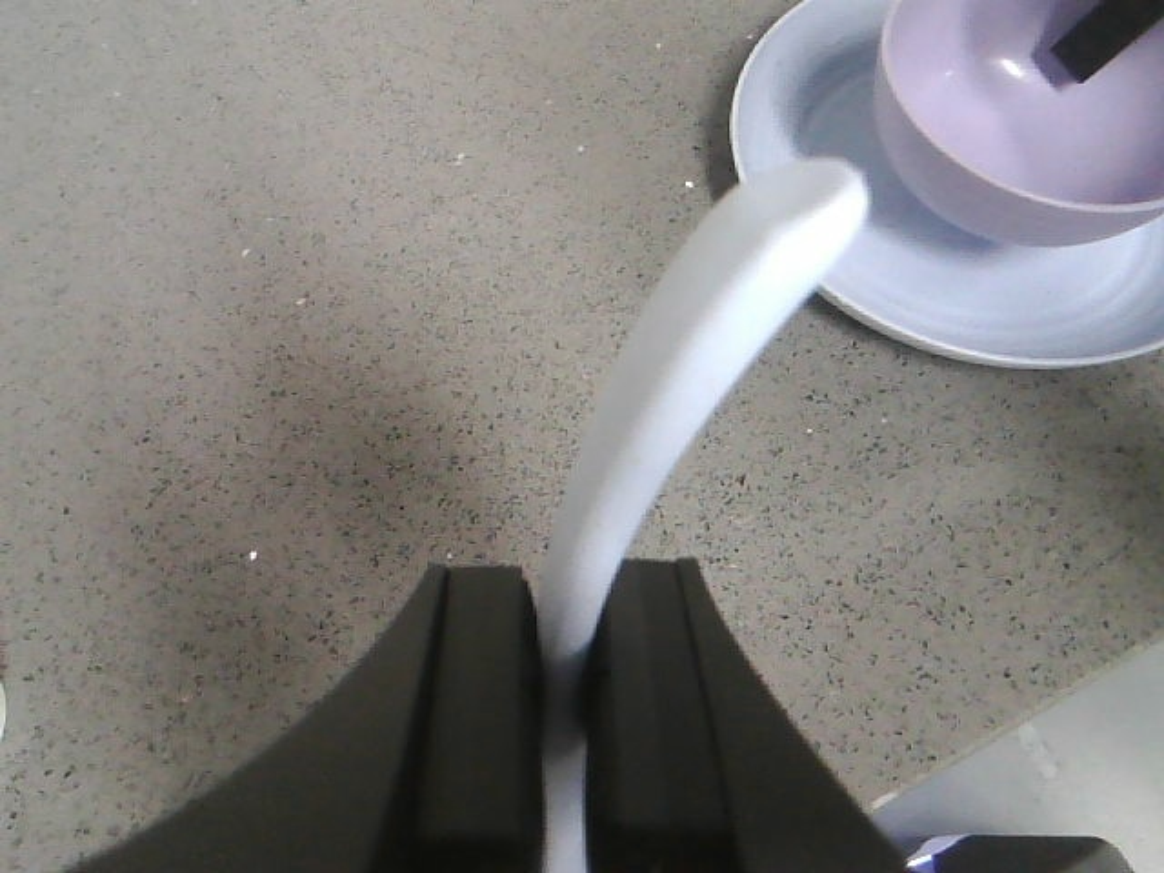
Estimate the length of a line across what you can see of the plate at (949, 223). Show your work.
Actual size: about 20.0 cm
Edges: (747, 62), (1120, 359)
Size in pixels = sqrt((1120 - 747)^2 + (359 - 62)^2) = 477 px
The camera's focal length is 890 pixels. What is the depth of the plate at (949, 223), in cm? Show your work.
Depth = focal length * actual size / size in pixels = 890 * 20.0 / 477 = 37.3 cm
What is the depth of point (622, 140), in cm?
43.3
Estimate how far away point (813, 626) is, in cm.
32.8
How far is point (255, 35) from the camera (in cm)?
49.1
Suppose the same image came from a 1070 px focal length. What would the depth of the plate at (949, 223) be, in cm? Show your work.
Depth = focal length * actual size / size in pixels = 1070 * 20.0 / 477 = 44.9 cm
